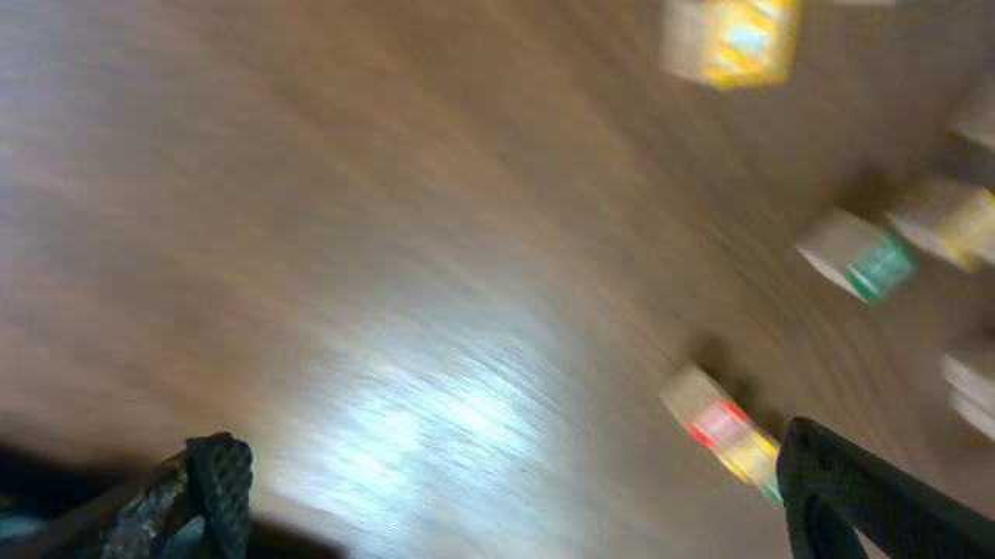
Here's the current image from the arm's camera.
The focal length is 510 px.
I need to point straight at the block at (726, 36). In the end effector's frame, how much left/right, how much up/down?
Right 8.6 centimetres and up 7.2 centimetres.
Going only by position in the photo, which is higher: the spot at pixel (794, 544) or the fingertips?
The fingertips.
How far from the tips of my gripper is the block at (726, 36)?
17.8 centimetres.
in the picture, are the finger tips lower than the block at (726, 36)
Yes.
